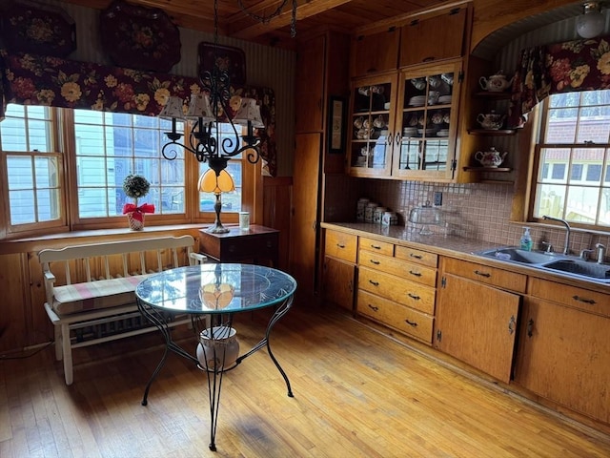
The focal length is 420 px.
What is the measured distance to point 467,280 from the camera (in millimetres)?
2844

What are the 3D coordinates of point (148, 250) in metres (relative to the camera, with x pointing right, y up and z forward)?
(-1.23, -0.17, 3.34)

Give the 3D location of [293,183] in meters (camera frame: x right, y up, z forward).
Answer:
(-0.12, 0.46, 4.29)

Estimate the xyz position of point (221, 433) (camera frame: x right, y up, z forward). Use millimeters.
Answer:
(-442, -1084, 2250)

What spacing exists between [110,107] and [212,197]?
121 cm

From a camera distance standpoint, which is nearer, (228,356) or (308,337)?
(228,356)

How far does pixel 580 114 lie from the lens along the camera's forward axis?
284 centimetres

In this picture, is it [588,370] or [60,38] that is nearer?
[588,370]

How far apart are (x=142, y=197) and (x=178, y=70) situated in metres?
1.12

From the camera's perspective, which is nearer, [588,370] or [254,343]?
[588,370]

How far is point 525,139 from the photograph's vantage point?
304 centimetres

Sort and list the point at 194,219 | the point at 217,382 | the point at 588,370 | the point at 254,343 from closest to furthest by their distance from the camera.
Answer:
the point at 588,370
the point at 217,382
the point at 254,343
the point at 194,219

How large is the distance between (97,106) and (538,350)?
3.40 meters

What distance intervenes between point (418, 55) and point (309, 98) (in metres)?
1.12

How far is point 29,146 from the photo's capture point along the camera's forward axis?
308 centimetres

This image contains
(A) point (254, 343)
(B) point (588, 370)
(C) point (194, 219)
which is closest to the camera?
(B) point (588, 370)

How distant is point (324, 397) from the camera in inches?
103

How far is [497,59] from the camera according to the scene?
3145 millimetres

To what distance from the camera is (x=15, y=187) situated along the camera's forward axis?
119 inches

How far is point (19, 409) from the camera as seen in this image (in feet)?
7.91

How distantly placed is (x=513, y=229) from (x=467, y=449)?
164cm

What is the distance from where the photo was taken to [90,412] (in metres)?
2.40

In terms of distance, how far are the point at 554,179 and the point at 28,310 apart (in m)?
3.92
